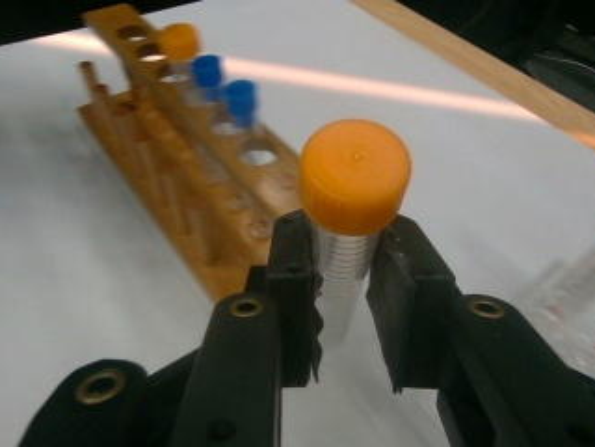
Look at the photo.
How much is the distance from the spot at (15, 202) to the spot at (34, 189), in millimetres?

15 millimetres.

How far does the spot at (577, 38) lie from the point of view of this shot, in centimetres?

182.6 centimetres.

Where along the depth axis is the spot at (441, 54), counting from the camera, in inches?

19.7 inches.

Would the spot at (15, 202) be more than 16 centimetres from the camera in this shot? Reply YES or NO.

YES.

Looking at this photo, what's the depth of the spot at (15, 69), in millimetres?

394 millimetres.

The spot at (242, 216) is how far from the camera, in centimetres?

28.0 centimetres.

